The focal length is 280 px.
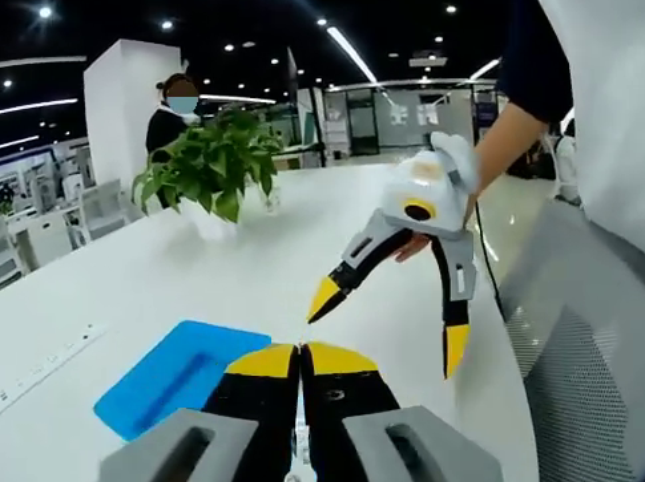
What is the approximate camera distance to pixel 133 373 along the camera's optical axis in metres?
0.21

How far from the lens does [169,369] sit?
10.25 inches

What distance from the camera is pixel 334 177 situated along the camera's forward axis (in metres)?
1.44

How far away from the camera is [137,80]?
234.3cm

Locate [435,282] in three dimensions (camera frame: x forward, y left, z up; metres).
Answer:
(0.427, -0.183, -0.069)

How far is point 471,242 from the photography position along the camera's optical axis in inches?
9.29

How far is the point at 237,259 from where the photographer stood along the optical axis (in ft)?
1.92

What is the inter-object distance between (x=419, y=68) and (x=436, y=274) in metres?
5.83

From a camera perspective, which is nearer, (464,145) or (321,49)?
(464,145)

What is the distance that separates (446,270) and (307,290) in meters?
0.26

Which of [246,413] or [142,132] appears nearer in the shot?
[246,413]

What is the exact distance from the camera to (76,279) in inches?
19.97

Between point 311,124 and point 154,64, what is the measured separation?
2461 millimetres

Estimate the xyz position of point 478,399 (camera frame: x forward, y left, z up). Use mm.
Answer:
(214, -156, -158)

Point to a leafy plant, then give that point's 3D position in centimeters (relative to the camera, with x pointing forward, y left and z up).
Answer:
(214,163), at (55.0, 22.8, 16.3)

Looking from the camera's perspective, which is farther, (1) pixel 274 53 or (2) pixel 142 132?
(1) pixel 274 53

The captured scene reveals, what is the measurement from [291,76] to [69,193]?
9.571 ft

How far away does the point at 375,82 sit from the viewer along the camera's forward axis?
4990mm
